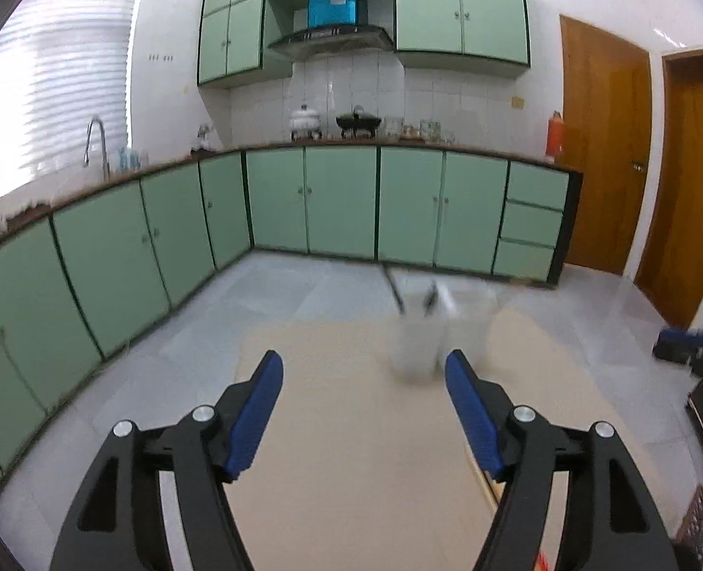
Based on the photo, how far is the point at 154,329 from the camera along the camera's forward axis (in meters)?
1.301

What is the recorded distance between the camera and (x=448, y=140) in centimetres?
172.5

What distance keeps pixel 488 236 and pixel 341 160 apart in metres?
0.970

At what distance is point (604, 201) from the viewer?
5.295 ft

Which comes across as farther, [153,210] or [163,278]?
[163,278]

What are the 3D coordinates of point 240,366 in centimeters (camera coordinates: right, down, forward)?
(-18.0, 13.0, 44.5)

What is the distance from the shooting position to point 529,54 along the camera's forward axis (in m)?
1.054

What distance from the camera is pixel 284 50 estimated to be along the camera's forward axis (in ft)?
5.013

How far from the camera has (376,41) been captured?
1461 mm

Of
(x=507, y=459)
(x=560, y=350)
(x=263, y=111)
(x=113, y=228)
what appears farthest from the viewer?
(x=263, y=111)

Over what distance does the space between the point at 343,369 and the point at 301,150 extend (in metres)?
1.591

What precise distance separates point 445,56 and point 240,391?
1.906 metres

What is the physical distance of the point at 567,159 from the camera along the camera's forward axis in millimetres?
1602

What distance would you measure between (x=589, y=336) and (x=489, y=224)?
0.864 meters

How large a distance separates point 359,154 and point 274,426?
1.563 metres

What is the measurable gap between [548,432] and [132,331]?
1.588 m

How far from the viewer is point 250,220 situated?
2.042 m

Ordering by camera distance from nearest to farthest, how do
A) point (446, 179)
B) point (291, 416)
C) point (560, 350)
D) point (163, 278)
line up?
point (291, 416), point (560, 350), point (163, 278), point (446, 179)

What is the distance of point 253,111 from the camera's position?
215.8cm

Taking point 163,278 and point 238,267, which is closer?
point 163,278

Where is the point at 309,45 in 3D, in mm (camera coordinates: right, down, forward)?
(-301, -1579, 1481)

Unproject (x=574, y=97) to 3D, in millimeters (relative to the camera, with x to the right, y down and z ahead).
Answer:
(1581, -1355, 1348)

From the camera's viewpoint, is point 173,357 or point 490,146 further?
point 490,146
